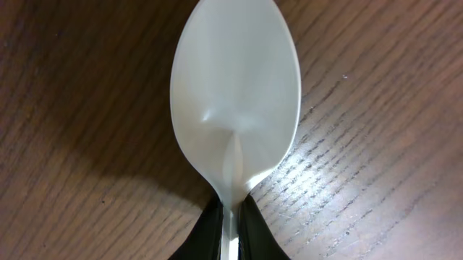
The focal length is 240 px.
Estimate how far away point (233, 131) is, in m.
0.08
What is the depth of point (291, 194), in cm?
9.2
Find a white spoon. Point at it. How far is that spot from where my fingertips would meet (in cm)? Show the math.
Where the fingertips would meet: pixel (228, 215), depth ~ 9.5 cm
White spoon: pixel (235, 79), depth ~ 7.3 cm
Ahead = object depth - fingertip depth = 7.3 - 9.5 = -2.2 cm
Right of the fingertips ~ 0.2 cm
Down from the fingertips ~ -5.0 cm
Distance = sqrt(ahead**2 + right**2 + down**2) = sqrt((-2.2)**2 + 0.2**2 + (-5.0)**2) = 5.5 cm
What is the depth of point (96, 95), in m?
0.07
